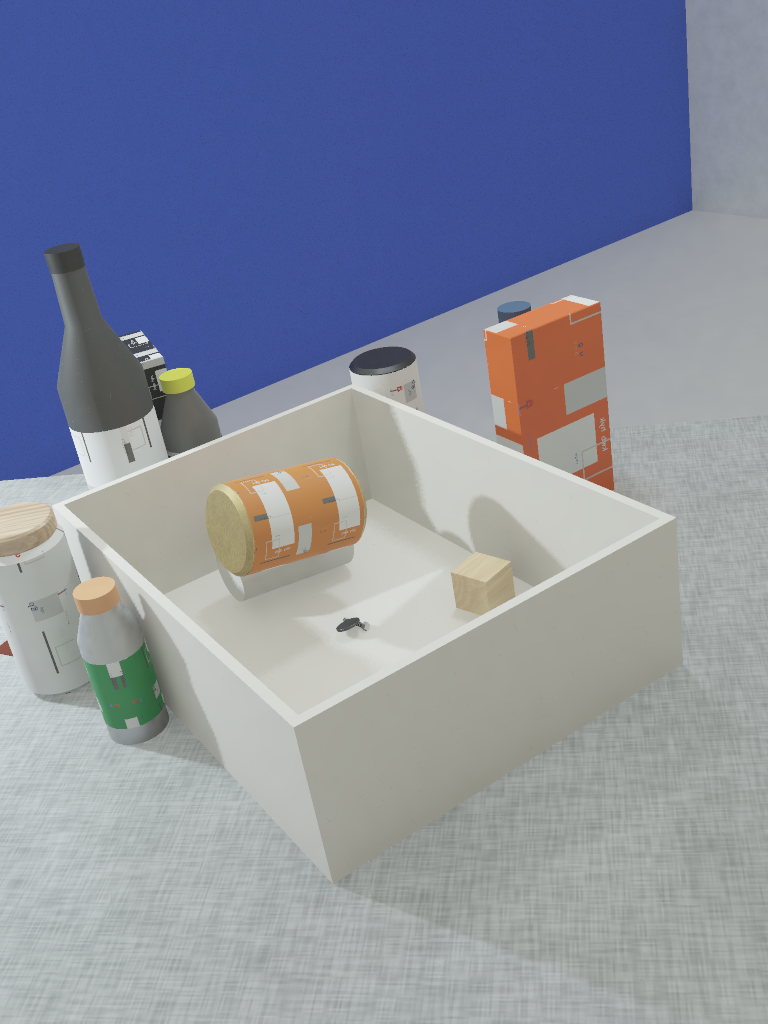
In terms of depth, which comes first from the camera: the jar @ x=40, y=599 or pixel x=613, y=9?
jar @ x=40, y=599
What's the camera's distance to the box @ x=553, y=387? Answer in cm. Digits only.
96.9
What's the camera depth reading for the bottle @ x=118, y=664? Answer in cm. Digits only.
80.1
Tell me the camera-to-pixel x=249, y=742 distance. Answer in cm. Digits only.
71.3
